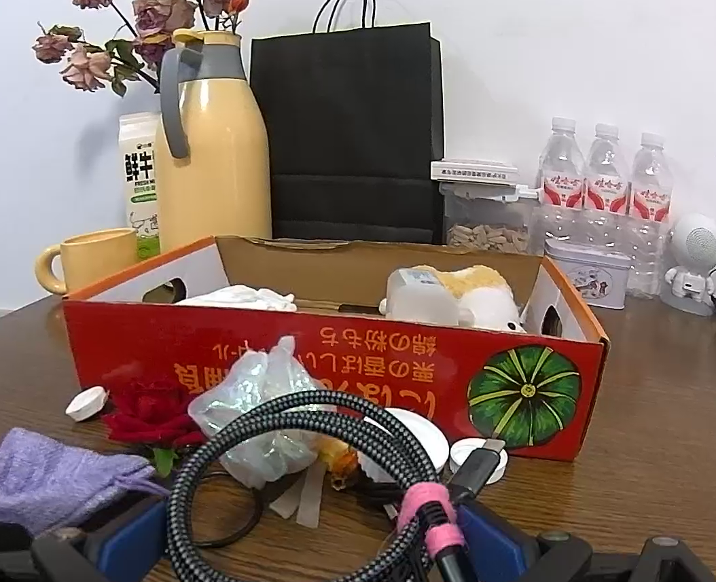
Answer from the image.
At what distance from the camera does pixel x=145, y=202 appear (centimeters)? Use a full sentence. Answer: The distance between the lens and pixel x=145, y=202 is 65.6 centimeters.
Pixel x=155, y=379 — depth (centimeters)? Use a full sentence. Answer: Seen from the camera, pixel x=155, y=379 lies at a depth of 28.8 centimeters.
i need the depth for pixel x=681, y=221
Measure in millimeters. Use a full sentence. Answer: Pixel x=681, y=221 is at a depth of 577 millimeters.
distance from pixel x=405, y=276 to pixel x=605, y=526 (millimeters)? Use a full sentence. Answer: The 3D distance between pixel x=405, y=276 and pixel x=605, y=526 comes to 213 millimeters.
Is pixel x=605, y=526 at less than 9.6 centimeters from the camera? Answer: No
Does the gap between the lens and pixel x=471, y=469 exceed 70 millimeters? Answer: Yes
